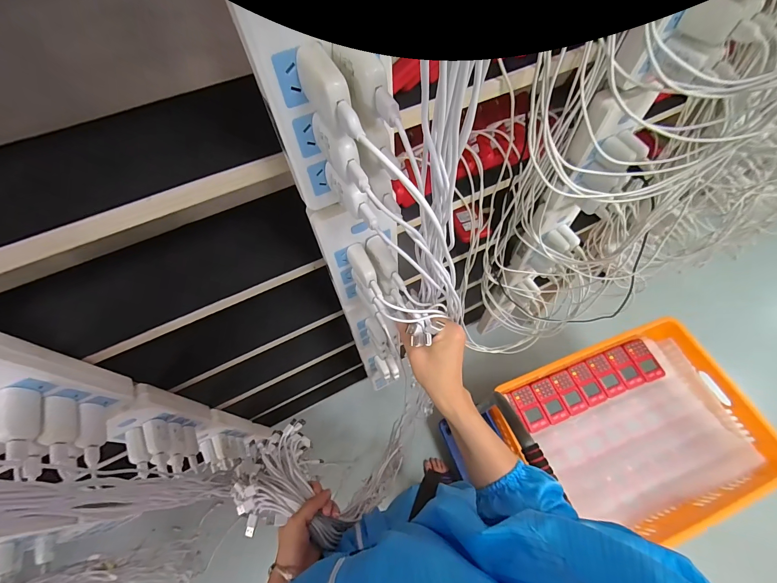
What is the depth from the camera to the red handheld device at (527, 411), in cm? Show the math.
Edge pixels: (518, 388), (540, 429)
Actual size parallel to the image plane ≈ 14.5 cm
Size in pixels = √((540 − 518)² + (429 − 388)²) = 47 px
Focal length ≈ 330 px
Distance = focal length × actual size / size in pixels = 330 × 14.5 / 47 = 101.8 cm
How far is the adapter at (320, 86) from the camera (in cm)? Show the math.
Edge pixels: (296, 55), (339, 126)
Actual size parallel to the image plane ≈ 5.2 cm
Size in pixels = √((339 − 296)² + (126 − 55)²) = 83 px
Distance = focal length × actual size / size in pixels = 330 × 5.2 / 83 = 20.7 cm
